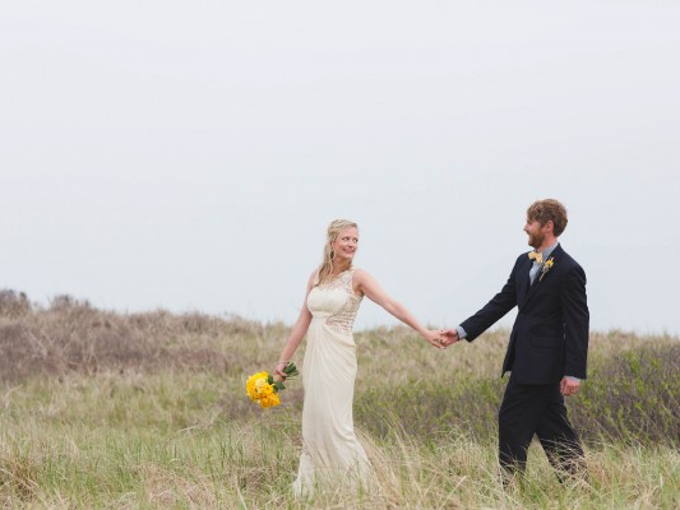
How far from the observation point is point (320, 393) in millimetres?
14626

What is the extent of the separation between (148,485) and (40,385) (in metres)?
18.6

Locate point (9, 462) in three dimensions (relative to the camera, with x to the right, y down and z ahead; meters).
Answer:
(-2.82, 1.77, 15.82)

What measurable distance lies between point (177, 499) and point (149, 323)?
30.1 meters

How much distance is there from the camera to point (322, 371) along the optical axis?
47.9ft

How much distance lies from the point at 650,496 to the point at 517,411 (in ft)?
6.08

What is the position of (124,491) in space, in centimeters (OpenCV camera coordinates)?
(-168, 184, 1441)

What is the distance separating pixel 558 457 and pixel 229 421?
527 inches

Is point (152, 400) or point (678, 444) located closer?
point (678, 444)

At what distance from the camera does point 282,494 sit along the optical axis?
46.3 feet

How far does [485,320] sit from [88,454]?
13.4 ft

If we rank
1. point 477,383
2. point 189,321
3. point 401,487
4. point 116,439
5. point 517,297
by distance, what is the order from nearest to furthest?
point 401,487
point 517,297
point 116,439
point 477,383
point 189,321

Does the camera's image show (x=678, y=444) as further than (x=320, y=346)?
Yes

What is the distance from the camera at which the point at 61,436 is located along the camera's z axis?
18.5 m

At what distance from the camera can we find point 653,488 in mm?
12520

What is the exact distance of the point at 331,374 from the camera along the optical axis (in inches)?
575

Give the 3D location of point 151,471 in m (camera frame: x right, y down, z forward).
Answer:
(-1.51, 1.73, 14.81)

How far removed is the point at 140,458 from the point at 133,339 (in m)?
23.0

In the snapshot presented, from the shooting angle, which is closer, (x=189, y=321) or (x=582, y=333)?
(x=582, y=333)

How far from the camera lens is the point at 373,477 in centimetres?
1296

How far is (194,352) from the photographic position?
36.7 meters

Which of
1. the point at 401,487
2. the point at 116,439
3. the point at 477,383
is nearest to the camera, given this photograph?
the point at 401,487

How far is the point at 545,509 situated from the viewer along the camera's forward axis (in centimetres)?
1182
